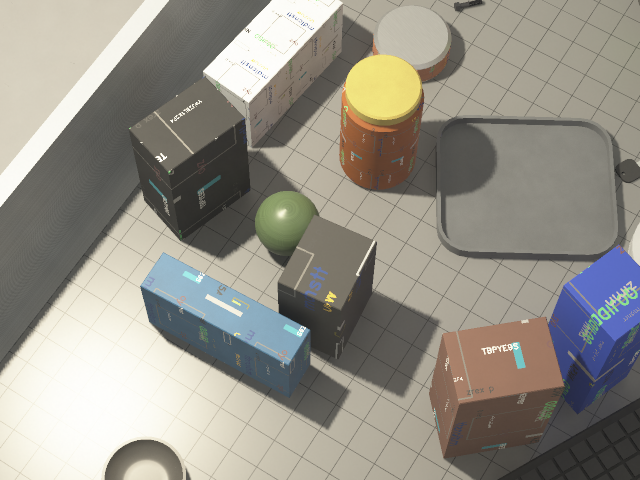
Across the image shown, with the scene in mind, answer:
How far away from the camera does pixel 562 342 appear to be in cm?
132.6

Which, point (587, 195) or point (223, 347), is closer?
point (223, 347)

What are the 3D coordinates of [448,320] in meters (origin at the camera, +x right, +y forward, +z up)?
(0.130, 1.442, -0.081)

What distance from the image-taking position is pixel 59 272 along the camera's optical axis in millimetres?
1501

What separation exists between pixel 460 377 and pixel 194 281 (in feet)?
0.92

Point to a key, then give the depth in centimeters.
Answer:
(628,170), 151.6 centimeters

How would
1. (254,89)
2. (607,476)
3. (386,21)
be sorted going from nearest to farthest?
(607,476) < (254,89) < (386,21)

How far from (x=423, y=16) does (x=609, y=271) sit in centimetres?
43.4

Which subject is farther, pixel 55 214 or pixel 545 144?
pixel 545 144

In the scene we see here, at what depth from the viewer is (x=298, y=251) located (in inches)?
52.56

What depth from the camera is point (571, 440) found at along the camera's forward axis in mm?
1373

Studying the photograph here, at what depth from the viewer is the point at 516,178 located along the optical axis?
1.51 meters

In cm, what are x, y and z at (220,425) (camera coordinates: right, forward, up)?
(-9.7, 139.1, -18.1)

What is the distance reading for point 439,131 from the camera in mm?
1522

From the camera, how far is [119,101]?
141.7cm

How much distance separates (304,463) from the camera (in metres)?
1.38

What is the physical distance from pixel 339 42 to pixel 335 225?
0.960 feet

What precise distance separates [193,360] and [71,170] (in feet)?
0.73
